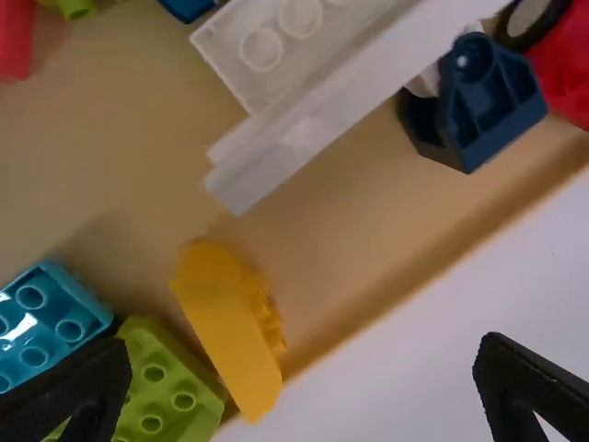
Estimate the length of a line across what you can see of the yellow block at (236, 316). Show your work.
Actual span: about 6.4 cm
Edge pixels: (195, 243), (279, 393)
Span in pixels = sqrt((279 - 195)^2 + (393 - 243)^2) = 172 px
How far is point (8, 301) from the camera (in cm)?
12.2
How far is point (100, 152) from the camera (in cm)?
12.9
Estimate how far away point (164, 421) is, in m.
0.140
